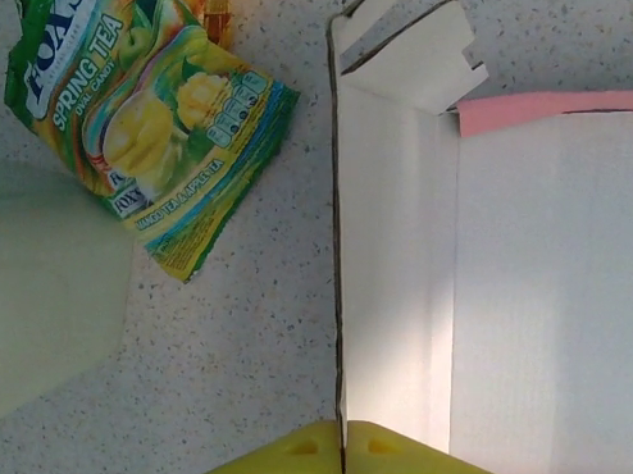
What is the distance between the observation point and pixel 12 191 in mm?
270

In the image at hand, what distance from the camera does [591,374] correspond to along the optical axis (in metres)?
0.24

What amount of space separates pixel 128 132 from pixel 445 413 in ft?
0.74

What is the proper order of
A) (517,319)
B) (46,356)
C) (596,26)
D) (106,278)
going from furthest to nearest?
(106,278), (46,356), (517,319), (596,26)

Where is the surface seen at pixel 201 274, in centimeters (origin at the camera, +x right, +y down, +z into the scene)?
(-7.0, 2.3, 31.0)

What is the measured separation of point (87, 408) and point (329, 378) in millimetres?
192

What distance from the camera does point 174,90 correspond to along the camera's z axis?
9.87 inches

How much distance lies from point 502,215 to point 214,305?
0.18 metres

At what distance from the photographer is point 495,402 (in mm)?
258

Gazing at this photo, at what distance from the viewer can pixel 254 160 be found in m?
0.27

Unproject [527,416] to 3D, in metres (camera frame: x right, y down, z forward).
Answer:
(0.111, 0.095, 0.253)

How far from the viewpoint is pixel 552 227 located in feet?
0.77

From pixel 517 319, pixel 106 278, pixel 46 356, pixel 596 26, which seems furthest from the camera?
pixel 106 278

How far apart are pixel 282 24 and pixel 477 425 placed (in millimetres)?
237

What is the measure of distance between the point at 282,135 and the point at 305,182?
28 mm

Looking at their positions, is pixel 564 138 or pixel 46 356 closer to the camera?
pixel 564 138

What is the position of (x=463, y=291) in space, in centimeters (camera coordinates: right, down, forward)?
(7.6, 2.8, 25.5)

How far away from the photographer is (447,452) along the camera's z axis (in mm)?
271

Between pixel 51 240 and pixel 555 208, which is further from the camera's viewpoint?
pixel 51 240

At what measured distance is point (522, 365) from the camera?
250 millimetres

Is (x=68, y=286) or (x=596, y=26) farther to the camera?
(x=68, y=286)

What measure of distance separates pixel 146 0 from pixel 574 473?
1.060ft

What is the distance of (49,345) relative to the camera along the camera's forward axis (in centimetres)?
27.7
